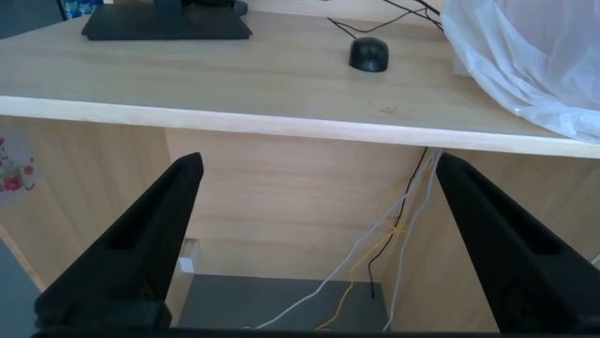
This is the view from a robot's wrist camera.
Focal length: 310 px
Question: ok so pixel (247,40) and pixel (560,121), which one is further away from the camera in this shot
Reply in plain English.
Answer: Pixel (247,40) is more distant.

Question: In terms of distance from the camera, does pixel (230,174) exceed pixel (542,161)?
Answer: yes

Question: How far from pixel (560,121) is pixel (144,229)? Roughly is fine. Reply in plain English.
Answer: Around 34 cm.

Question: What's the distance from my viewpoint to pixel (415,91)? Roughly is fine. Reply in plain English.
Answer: Roughly 34 cm from the viewpoint.

